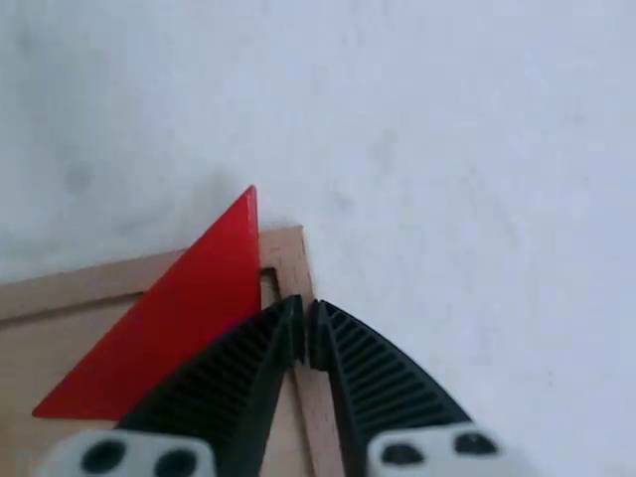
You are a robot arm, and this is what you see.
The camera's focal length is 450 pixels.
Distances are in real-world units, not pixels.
From the spot at (542, 98) to the spot at (533, 317) it is 6.1 cm.
The real-world distance between the spot at (67, 148) and the spot at (529, 263) is approximately 13.5 cm.
From the viewpoint of this photo, the spot at (542, 98) is 12.0 cm away.
